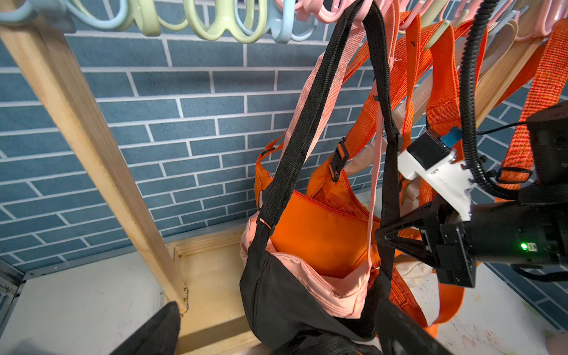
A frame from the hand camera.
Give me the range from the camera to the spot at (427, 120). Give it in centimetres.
around 28.7 cm
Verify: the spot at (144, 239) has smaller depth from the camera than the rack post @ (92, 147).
no
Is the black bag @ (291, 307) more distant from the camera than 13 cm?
yes
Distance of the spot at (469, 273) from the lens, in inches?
around 7.1 in
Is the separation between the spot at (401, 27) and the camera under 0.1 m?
no
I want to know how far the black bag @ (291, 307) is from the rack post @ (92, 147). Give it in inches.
around 11.9 in
